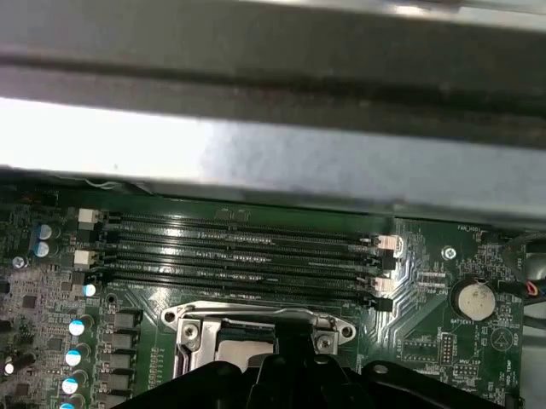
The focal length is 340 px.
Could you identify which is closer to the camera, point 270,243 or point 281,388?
point 281,388

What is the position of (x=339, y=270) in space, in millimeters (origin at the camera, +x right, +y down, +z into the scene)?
(36, 33, 179)

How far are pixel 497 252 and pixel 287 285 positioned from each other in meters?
0.117

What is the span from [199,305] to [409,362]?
0.380ft

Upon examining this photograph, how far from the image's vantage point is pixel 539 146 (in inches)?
1.34

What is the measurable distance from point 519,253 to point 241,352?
0.159m

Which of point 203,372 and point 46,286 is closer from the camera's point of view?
point 203,372

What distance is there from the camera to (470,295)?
0.176m

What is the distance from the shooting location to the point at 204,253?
179 millimetres

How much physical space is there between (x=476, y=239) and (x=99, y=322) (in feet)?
0.680

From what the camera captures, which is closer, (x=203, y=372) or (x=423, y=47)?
(x=423, y=47)

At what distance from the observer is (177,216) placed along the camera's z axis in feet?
0.591

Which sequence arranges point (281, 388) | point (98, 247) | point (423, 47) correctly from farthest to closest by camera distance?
point (98, 247), point (281, 388), point (423, 47)

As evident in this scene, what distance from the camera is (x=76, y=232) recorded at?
0.179 metres

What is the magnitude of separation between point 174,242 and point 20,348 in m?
0.097

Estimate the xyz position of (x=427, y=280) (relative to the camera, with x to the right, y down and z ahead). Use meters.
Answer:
(0.085, 0.039, 0.182)

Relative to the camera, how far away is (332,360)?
0.385ft

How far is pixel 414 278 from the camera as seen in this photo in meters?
0.182

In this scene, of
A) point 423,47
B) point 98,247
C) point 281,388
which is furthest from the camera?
point 98,247

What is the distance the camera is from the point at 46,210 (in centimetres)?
18.0

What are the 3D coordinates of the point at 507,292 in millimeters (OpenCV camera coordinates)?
(128, 46, 181)

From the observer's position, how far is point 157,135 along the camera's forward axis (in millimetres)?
33

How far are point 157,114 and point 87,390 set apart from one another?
195mm
